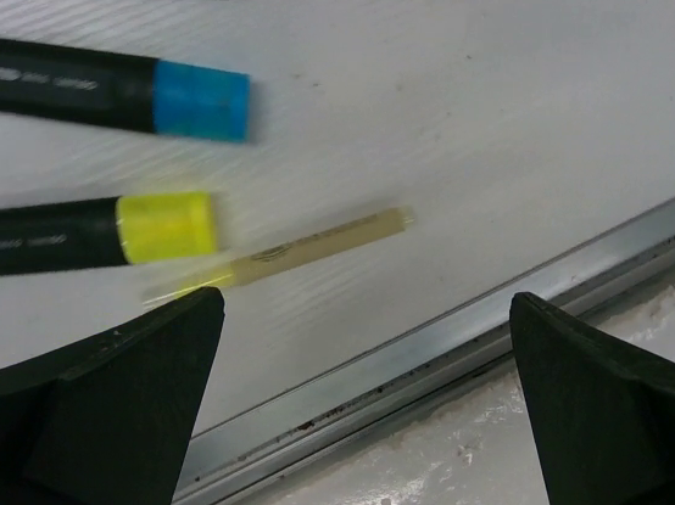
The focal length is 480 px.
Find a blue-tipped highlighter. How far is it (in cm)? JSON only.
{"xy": [140, 94], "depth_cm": 16.6}
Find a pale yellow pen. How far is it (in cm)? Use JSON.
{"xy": [344, 237], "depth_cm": 20.8}
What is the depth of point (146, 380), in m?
0.103
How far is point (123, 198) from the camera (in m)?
0.179
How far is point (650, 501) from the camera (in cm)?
7.4
